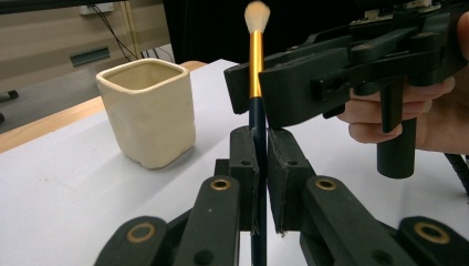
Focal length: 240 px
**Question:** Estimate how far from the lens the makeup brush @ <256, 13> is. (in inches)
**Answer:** 4.6

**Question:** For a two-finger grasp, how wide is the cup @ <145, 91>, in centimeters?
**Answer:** 9.8

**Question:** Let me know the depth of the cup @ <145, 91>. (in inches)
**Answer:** 9.1

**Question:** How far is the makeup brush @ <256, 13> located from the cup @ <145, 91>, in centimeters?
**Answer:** 15.1

